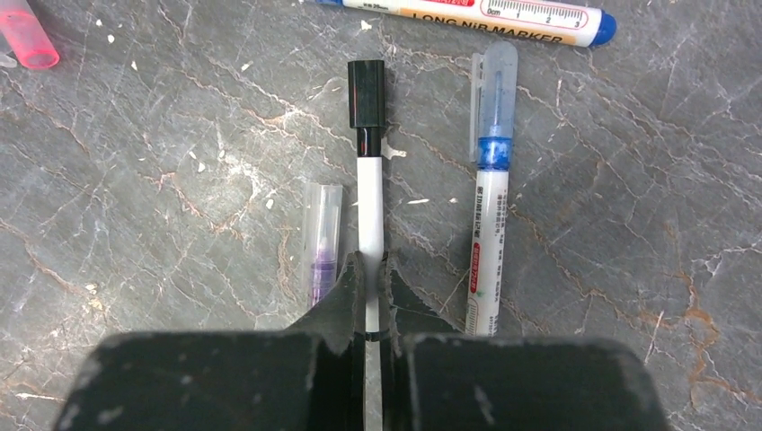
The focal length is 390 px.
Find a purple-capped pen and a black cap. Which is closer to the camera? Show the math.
Purple-capped pen: pixel (321, 220), depth ≈ 15.4 cm
Black cap: pixel (366, 69), depth ≈ 13.3 cm
Depths: 13.3 < 15.4
Closer: black cap
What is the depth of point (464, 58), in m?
0.141
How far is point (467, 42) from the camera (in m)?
0.141
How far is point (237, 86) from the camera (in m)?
0.150
